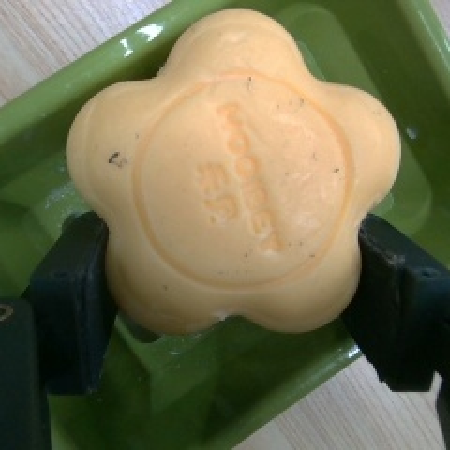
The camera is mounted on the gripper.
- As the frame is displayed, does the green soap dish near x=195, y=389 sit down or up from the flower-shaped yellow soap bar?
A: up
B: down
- B
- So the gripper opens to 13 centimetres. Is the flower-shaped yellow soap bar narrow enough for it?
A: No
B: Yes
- B
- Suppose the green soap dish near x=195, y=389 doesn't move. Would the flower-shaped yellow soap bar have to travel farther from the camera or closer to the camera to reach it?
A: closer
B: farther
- B
